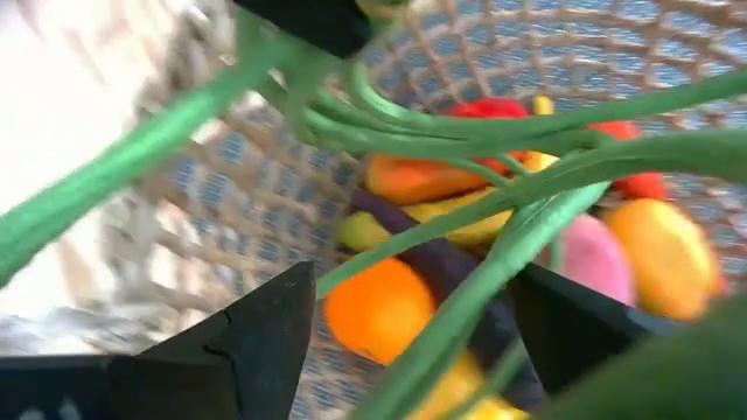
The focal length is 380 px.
1. Pushing the dark eggplant at (449, 274) in a straight line until it touches the pink fruit at (590, 263): which way does the dark eggplant at (449, 274) travel in the camera's view, left or right?
right
2. To bring the pink fruit at (590, 263) into the middle of the view after focusing on the dark eggplant at (449, 274), should I tell the operator to pan right or left?
right
